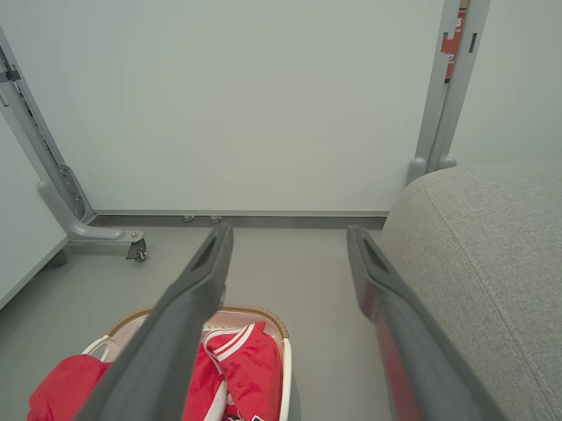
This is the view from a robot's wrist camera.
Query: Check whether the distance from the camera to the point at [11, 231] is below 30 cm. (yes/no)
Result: No.
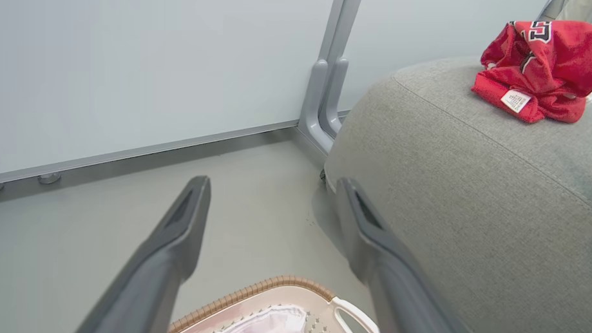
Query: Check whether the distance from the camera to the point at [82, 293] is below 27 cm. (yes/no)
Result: No.
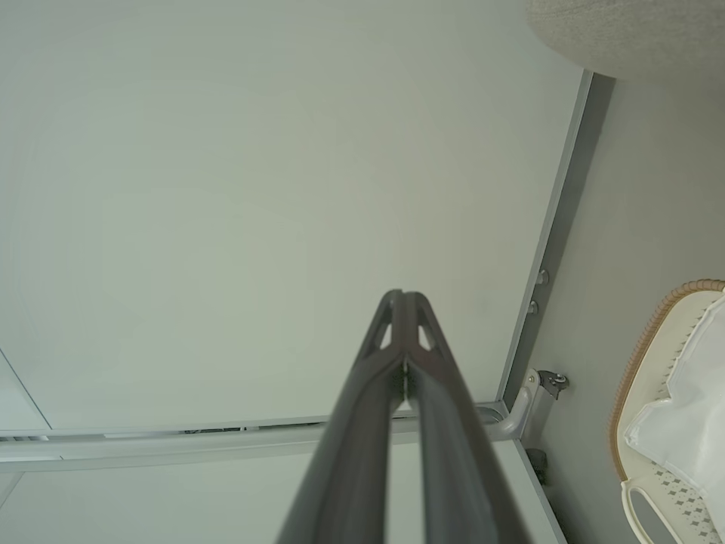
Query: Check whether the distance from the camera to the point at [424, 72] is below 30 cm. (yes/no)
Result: No.
